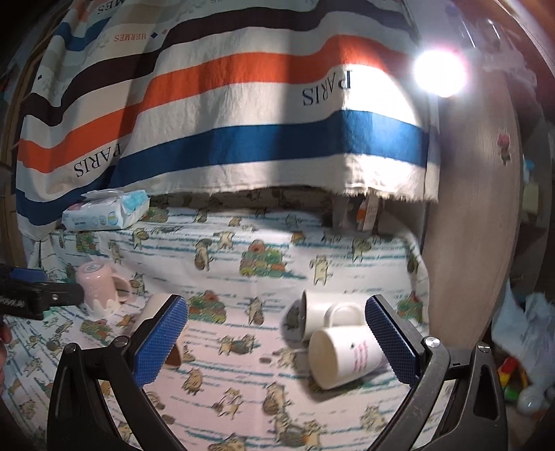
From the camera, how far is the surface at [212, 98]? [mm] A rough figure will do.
roughly 300 mm

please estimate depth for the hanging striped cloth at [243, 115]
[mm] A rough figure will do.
roughly 305 mm

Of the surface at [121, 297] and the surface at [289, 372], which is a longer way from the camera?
the surface at [121, 297]

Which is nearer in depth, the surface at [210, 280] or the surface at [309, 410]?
the surface at [309, 410]

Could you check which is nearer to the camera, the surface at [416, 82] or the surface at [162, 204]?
the surface at [416, 82]

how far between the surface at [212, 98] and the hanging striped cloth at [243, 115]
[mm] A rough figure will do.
roughly 68 mm

